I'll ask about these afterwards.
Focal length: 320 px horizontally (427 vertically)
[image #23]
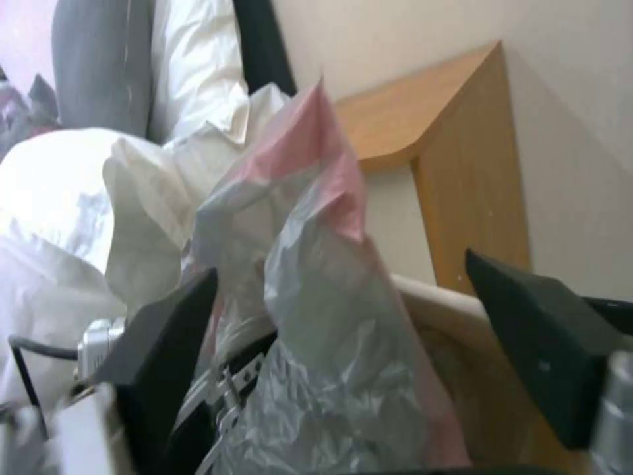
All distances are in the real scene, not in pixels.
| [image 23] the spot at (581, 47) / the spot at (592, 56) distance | 1.7 centimetres. |
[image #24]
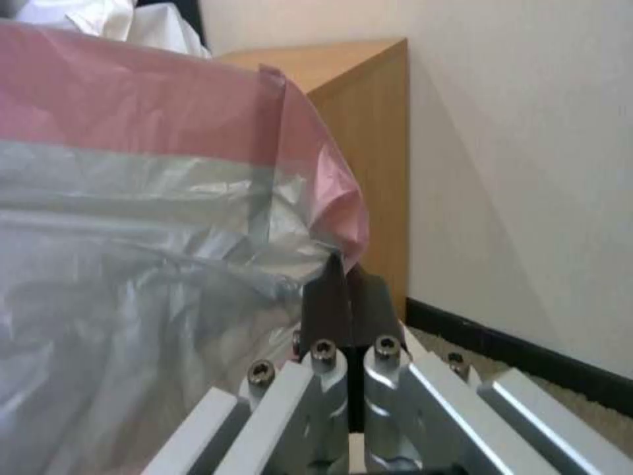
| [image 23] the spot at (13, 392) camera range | 40.4 centimetres. |
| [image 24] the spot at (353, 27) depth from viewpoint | 54.6 centimetres. |
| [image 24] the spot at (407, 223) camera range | 61.3 centimetres. |
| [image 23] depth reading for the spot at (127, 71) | 65.8 centimetres. |
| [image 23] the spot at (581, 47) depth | 46.7 centimetres. |
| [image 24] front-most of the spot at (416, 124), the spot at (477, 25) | The spot at (477, 25). |
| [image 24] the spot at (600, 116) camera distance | 41.0 centimetres. |
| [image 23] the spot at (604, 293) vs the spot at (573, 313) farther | The spot at (604, 293). |
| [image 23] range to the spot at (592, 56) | 46.4 centimetres. |
